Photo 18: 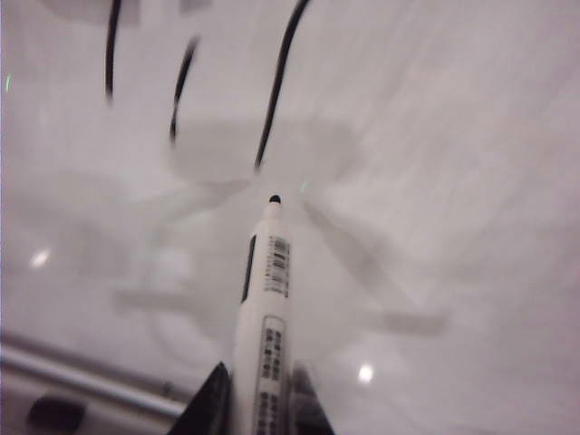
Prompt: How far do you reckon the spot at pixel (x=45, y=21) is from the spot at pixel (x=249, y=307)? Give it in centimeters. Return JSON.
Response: {"estimate_cm": 14}

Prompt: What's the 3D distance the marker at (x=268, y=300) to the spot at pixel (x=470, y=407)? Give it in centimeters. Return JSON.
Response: {"estimate_cm": 20}

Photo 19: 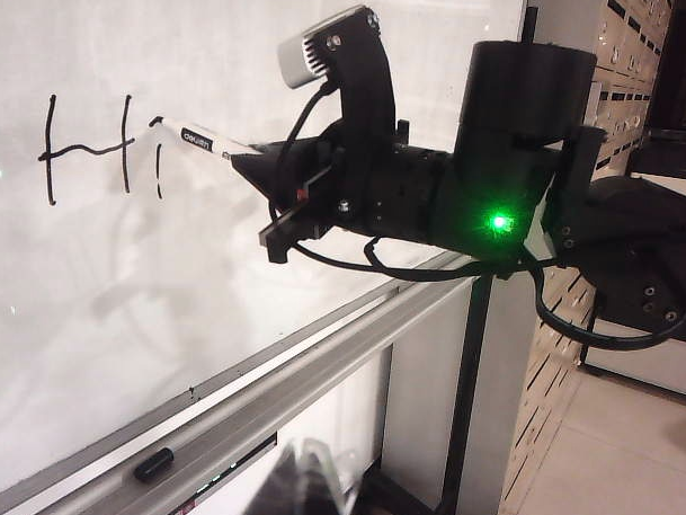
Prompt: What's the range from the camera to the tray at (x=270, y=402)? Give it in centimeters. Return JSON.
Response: {"estimate_cm": 55}

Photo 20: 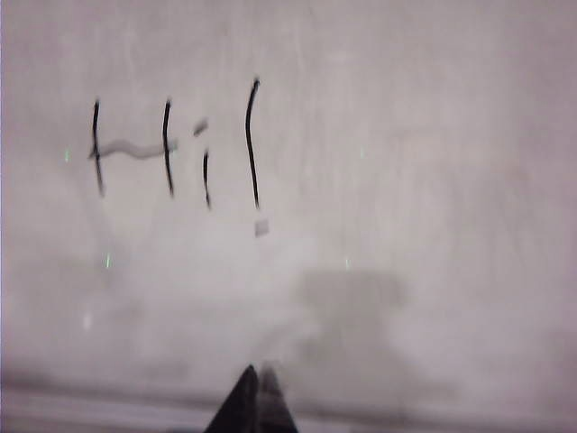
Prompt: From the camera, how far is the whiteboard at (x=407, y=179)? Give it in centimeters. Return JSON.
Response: {"estimate_cm": 28}

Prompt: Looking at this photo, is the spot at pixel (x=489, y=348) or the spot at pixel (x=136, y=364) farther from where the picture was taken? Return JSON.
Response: {"estimate": "spot at pixel (x=136, y=364)"}

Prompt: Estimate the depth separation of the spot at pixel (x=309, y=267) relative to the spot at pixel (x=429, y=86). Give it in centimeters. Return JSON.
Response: {"estimate_cm": 6}

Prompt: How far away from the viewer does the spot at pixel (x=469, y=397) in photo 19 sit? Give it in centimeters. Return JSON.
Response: {"estimate_cm": 132}

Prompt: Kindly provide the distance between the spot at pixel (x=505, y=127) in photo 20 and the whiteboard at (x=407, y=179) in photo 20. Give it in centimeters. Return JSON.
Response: {"estimate_cm": 7}

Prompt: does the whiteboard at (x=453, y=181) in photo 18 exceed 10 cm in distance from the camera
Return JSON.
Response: {"estimate": true}

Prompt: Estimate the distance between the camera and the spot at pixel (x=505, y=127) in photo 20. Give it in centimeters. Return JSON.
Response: {"estimate_cm": 26}

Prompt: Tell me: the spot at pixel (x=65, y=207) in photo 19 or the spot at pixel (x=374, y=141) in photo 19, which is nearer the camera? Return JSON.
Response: {"estimate": "spot at pixel (x=374, y=141) in photo 19"}

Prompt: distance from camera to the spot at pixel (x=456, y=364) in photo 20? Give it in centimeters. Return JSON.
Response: {"estimate_cm": 33}

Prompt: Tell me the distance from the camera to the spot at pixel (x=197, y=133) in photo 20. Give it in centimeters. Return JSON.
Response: {"estimate_cm": 29}

